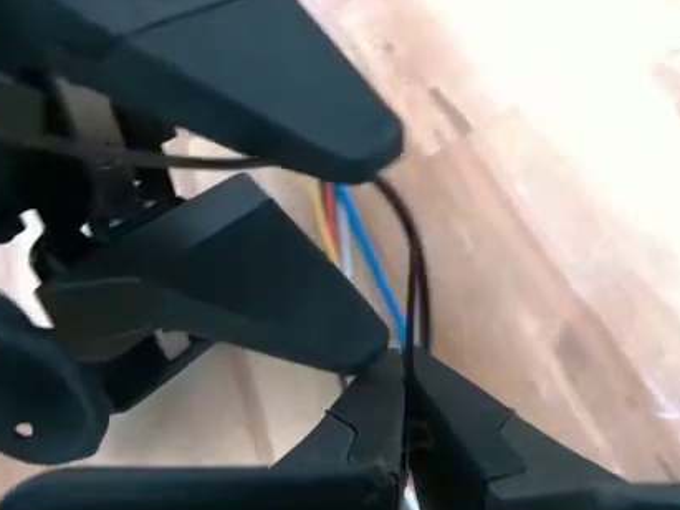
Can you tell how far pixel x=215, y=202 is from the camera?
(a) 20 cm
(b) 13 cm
b
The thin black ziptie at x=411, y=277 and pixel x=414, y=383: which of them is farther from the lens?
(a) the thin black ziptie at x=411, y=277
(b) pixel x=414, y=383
a
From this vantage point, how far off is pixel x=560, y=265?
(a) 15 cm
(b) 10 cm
a
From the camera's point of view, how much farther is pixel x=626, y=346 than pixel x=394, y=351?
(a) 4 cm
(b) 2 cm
a
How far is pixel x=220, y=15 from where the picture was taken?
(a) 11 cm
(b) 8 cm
b
